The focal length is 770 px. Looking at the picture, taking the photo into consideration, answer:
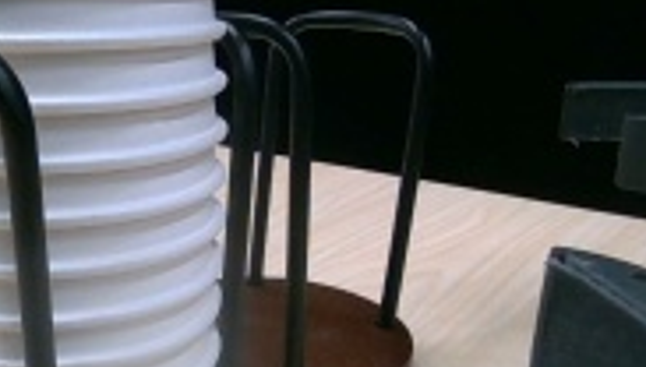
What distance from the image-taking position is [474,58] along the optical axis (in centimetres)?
116.8

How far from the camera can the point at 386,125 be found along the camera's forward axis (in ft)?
3.985

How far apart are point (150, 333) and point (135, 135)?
4.8cm

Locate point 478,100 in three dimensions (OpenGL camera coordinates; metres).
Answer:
(0.211, 0.115, -1.172)

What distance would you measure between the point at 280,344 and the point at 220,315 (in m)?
0.076

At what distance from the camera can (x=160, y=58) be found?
0.164m

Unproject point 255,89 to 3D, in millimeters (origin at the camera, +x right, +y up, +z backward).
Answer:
(-19, 25, -207)

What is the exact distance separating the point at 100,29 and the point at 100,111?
1.6 centimetres

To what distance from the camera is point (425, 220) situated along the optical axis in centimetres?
50.8

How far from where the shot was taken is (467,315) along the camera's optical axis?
0.363m

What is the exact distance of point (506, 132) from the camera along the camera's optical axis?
1.145 m

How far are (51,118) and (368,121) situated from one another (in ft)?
3.593

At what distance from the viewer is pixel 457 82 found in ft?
3.914

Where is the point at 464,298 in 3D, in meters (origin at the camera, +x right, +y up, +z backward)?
(0.065, -0.055, -0.382)

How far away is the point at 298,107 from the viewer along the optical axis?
0.235 metres

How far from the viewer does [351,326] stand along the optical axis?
0.312 m

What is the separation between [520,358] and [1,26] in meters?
0.248
